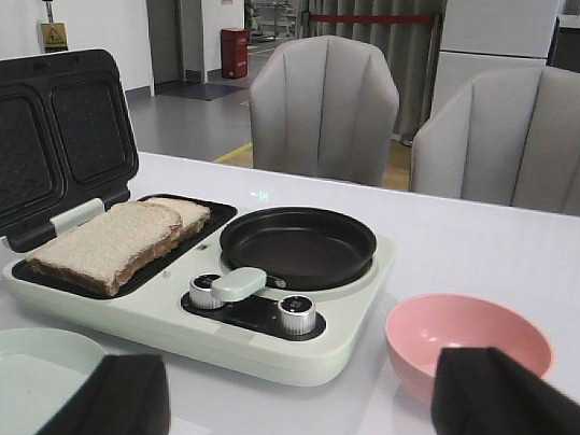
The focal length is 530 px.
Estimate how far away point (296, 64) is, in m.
1.771
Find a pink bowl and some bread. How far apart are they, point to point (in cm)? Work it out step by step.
Pink bowl: pixel (426, 323), depth ≈ 48.9 cm
Bread: pixel (101, 253), depth ≈ 50.7 cm
Gap across the image ≈ 31.2 cm
Depth gap = 50.7 − 48.9 = 1.8 cm
Distance = √(gap across the image² + depth gap²) = √(31.2² + 1.8²) = 31.3 cm
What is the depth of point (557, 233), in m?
0.775
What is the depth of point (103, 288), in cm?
47.5
